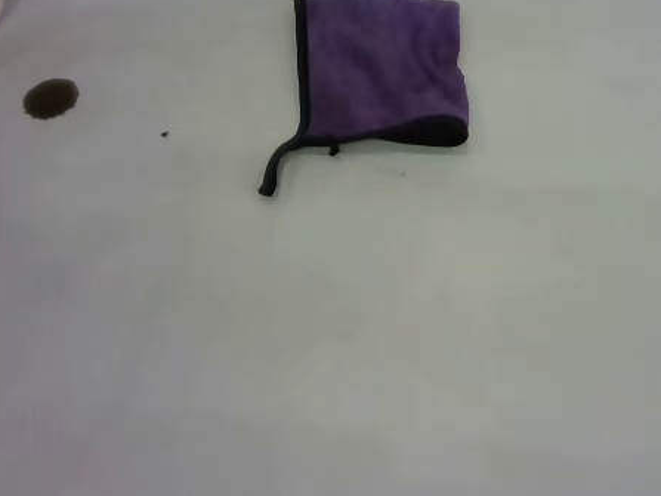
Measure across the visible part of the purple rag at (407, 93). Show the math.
True size ~ 10.7 cm
Edges: (299, 93), (466, 93)
Size in the image = 466 - 299 = 167 px
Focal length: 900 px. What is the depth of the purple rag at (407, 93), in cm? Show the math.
Depth = focal length * true size / size in the image = 900 * 10.7 / 167 = 57.7 cm
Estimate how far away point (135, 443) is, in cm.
46.8
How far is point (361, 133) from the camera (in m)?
0.56
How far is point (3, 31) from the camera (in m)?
0.60
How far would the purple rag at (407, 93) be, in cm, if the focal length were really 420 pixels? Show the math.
Depth = focal length * true size / size in the image = 420 * 10.7 / 167 = 26.9 cm
